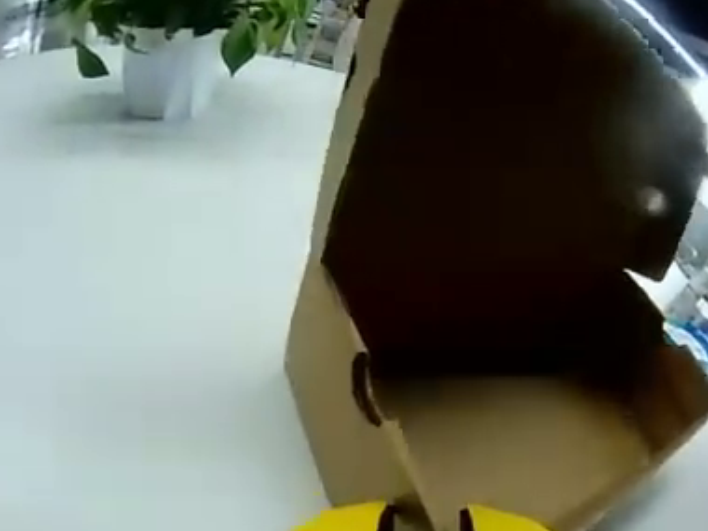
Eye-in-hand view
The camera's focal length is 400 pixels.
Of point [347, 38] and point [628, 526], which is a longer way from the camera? point [347, 38]
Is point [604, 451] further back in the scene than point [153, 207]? no
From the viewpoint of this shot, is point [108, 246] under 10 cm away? no
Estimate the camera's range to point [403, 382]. 24.1 cm
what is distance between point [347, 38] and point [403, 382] 276.2 cm
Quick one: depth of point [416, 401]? 23.2 cm
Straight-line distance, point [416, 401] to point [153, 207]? 27.4 cm
